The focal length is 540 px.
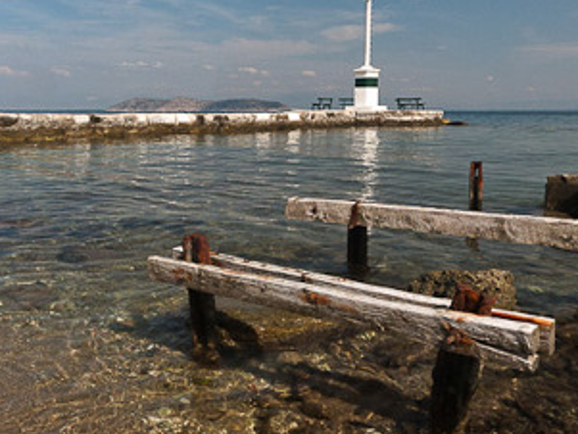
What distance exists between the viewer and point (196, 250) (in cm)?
479

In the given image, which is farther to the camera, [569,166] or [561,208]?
[569,166]

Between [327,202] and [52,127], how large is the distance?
2406 cm

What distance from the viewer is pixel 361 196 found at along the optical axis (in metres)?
12.6

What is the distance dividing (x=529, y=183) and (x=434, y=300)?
13396 mm

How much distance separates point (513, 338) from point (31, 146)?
2599 cm

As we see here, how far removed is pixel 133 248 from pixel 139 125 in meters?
25.5

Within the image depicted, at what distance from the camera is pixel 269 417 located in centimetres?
404

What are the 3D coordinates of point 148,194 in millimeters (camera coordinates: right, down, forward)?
(-3447, -576, 12664)

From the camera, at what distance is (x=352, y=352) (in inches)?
203

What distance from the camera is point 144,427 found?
149 inches

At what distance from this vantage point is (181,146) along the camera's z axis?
26.4 m

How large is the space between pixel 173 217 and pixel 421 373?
6471 millimetres

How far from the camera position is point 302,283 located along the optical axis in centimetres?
423

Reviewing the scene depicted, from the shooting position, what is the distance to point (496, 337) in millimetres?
3380

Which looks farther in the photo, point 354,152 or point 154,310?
point 354,152

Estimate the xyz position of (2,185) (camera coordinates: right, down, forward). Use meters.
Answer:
(-7.52, -0.84, 13.19)

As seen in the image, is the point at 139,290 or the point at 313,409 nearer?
the point at 313,409

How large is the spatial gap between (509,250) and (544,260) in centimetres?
64

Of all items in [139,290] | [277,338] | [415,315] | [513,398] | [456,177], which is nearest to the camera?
[415,315]

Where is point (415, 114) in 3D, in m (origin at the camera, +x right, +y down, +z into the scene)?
(12.35, -10.79, 55.98)

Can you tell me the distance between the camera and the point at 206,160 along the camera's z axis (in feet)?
67.2

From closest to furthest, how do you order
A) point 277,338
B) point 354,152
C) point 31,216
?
point 277,338 < point 31,216 < point 354,152
